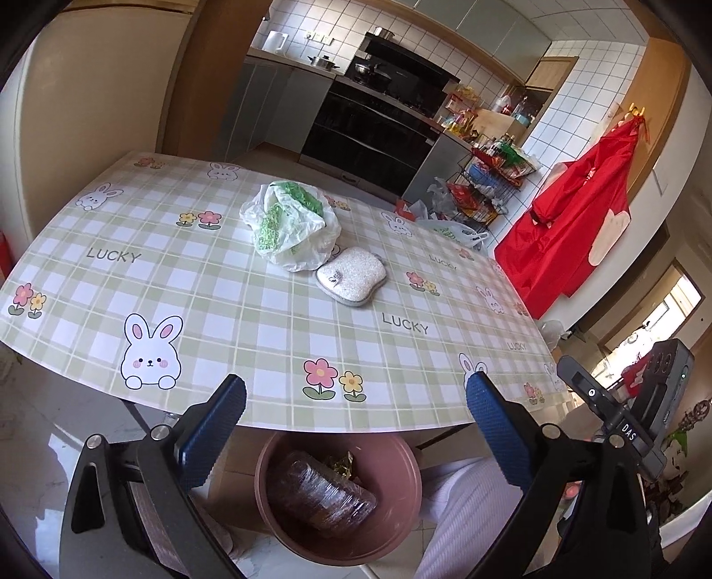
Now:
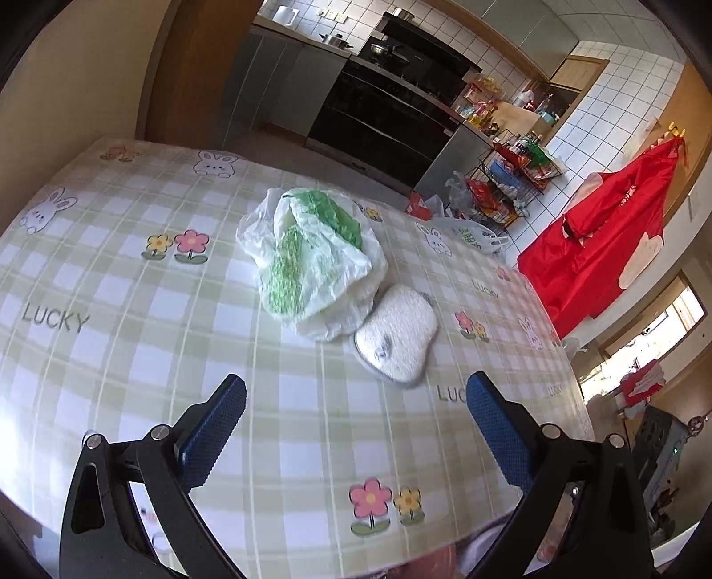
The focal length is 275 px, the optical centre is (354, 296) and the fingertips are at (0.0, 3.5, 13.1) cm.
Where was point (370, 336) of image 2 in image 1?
[327, 271]
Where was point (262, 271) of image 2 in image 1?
[255, 231]
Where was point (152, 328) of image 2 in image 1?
[184, 260]
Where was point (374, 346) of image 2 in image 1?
[328, 276]
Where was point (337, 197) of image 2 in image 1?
[306, 187]
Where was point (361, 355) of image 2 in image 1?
[320, 283]
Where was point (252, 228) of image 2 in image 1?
[250, 209]
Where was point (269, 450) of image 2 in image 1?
[251, 328]
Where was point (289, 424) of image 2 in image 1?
[266, 315]
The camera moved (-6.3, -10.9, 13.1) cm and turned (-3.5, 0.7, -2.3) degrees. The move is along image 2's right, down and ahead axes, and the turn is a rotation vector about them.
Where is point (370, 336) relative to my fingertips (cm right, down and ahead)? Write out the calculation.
Same point in image 1: (327, 271)
Lens distortion: small
Corrected for the turn = (327, 271) rotated by (3.5, -0.7, 2.3) degrees = (325, 253)
Disparity in y = 253 - 336 = -83 px
Pixels from centre = 253 - 296 = -43 px
Depth = (focal length · move down - pixels from centre · move ahead) / disparity = (275 · (-10.9) - (-43) · 13.1) / (-83) = (-2997.5 - (-563.3)) / (-83) = -2434.2 / (-83) = 29.3 cm
Right of the camera = (x - centre x) · depth / focal length = (370 - 354) · 29.3 / 275 = 1.7 cm
Down from the camera = (y - centre y) · depth / focal length = (336 - 296) · 29.3 / 275 = 4.3 cm
From the fingertips = (right, down, depth) - fingertips = (1.7, 4.3, 29.3) - (0.0, 3.5, 13.1) = (1.7, 0.8, 16.2) cm
Is that point where the fingertips would close? no
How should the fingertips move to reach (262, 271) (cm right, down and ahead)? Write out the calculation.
Same point in image 1: (255, 231)
Lens distortion: too large to triangulate
Estimated depth ≈ 26.1 cm
Right of the camera ≈ -9.1 cm
Down from the camera ≈ -2.4 cm
From the fingertips = (right, down, depth) - fingertips = (-9.1, -2.4, 26.1) - (0.0, 3.5, 13.1) = (-9.1, -5.9, 13.0) cm
Is that point where the fingertips would close? no
